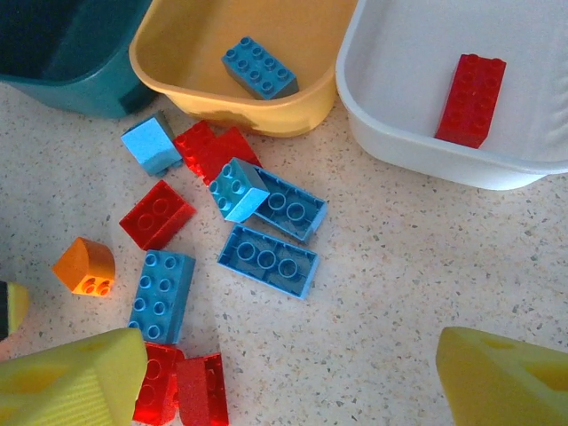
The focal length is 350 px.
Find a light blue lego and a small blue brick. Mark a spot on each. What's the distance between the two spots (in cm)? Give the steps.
Light blue lego: pixel (280, 265), depth ≈ 23.6 cm
Small blue brick: pixel (237, 190), depth ≈ 23.1 cm
Gap in the image plane ≈ 5.8 cm
Depth gap = 23.6 - 23.1 = 0.5 cm
Distance = √(gap in the image plane² + depth gap²) = √(5.8² + 0.5²) = 5.8 cm
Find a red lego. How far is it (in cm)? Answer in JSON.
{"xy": [474, 92], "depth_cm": 24.5}
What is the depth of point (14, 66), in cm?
32.6
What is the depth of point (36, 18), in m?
0.340
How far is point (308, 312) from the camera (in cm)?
24.5
